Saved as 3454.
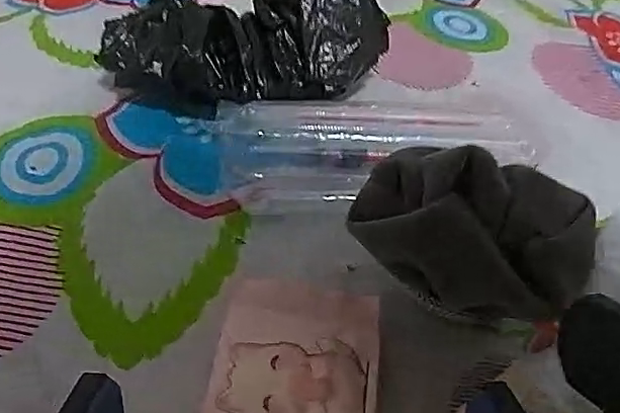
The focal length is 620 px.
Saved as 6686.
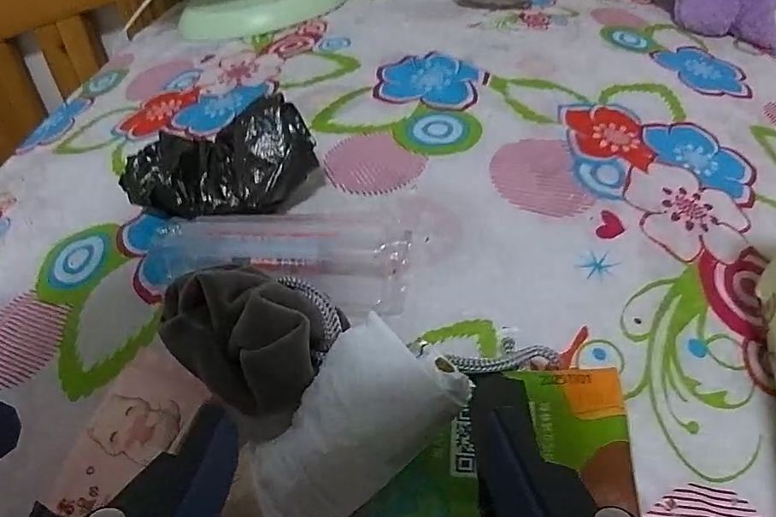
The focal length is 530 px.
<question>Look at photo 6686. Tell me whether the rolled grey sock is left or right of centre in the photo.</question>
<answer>Left.</answer>
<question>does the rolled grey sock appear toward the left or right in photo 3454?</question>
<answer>Right.</answer>
